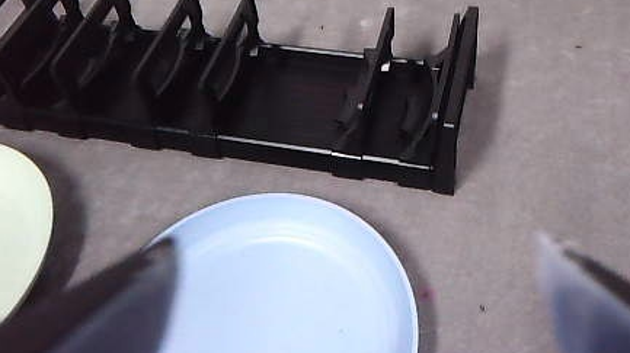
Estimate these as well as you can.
From fingertips to the rack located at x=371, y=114, what's the distance? (Unit: inches)
14.7 inches
